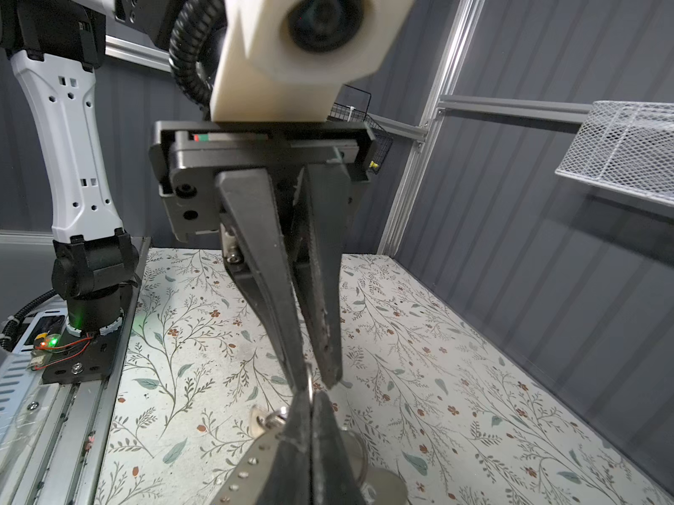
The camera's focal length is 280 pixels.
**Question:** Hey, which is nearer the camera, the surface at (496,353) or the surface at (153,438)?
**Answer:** the surface at (153,438)

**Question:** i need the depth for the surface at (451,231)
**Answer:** 827 millimeters

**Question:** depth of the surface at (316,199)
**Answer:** 116 millimeters

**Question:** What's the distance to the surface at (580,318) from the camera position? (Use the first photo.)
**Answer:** 576 millimeters

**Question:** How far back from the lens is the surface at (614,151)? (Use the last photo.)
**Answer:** 440 millimeters

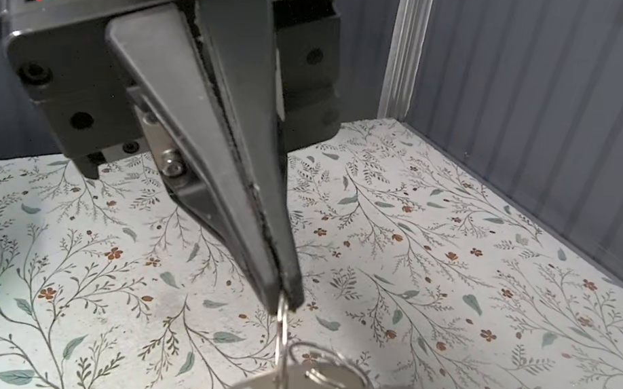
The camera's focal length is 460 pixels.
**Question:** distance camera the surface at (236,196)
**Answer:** 112 millimeters

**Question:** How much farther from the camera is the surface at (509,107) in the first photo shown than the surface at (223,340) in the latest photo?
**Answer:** 224 millimeters

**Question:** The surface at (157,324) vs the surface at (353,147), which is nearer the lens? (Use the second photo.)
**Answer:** the surface at (157,324)

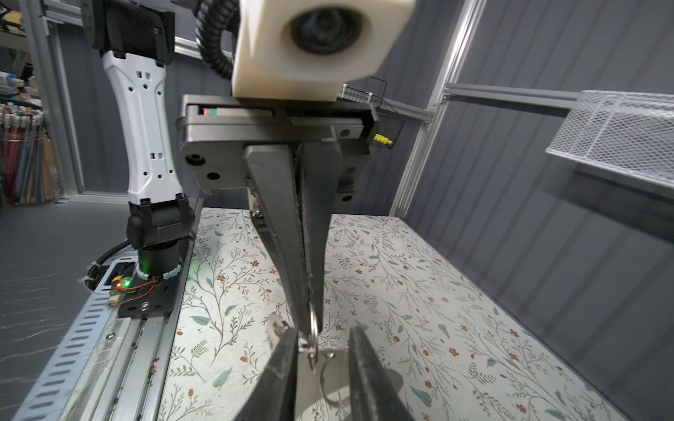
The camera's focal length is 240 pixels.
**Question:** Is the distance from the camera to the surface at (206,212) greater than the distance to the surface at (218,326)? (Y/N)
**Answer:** Y

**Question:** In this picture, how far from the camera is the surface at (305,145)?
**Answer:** 112 millimeters

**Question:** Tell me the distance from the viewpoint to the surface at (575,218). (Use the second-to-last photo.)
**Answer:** 678 millimeters

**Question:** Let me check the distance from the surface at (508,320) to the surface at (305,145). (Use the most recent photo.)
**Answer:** 681 millimeters

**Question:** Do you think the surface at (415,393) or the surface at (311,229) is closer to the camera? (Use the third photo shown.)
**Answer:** the surface at (311,229)

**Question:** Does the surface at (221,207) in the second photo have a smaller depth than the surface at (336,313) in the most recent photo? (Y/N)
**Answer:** Y

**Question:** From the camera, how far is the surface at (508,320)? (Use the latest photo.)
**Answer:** 551 millimeters

